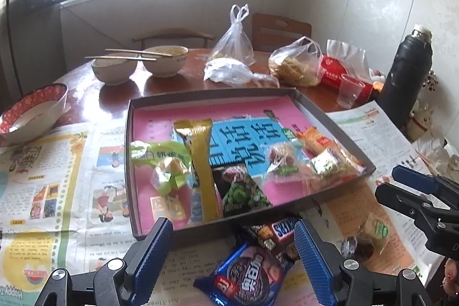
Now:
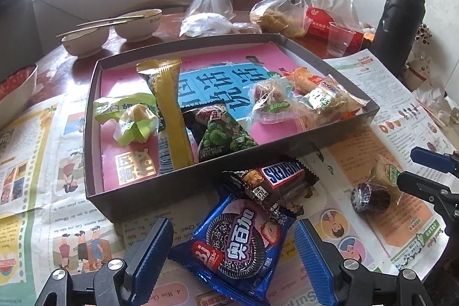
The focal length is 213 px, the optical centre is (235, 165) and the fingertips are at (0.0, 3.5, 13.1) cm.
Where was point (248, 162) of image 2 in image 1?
[262, 218]
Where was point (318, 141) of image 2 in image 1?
[319, 198]
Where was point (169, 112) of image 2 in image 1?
[203, 173]
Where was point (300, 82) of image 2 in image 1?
[310, 143]
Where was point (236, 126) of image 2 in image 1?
[254, 186]
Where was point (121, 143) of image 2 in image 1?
[160, 192]
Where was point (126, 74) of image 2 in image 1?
[155, 116]
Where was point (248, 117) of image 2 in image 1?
[262, 175]
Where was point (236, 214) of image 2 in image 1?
[250, 258]
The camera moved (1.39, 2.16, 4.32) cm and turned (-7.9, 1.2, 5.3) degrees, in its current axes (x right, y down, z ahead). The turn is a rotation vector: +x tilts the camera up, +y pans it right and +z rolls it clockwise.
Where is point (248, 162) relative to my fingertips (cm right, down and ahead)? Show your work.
Same point in image 1: (262, 218)
Lens distortion: too large to triangulate
Estimated depth: about 15.6 cm
Right of the camera = (x - centre x) * depth / focal length = (248 - 235) * 15.6 / 213 = 1.0 cm
Down from the camera = (y - centre y) * depth / focal length = (162 - 165) * 15.6 / 213 = -0.2 cm
From the fingertips = (right, down, depth) - fingertips = (1.0, -0.2, 15.6) - (0.0, 3.5, 13.1) = (1.0, -3.7, 2.5) cm
Between the fingers? no
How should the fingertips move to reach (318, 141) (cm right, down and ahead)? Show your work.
Same point in image 1: (319, 198)
Lens distortion: too large to triangulate
Estimated depth: about 18.9 cm
Right of the camera: about 7.7 cm
Down from the camera: about -2.3 cm
From the fingertips = (right, down, depth) - fingertips = (7.7, -2.3, 18.9) - (0.0, 3.5, 13.1) = (7.7, -5.8, 5.8) cm
Between the fingers? no
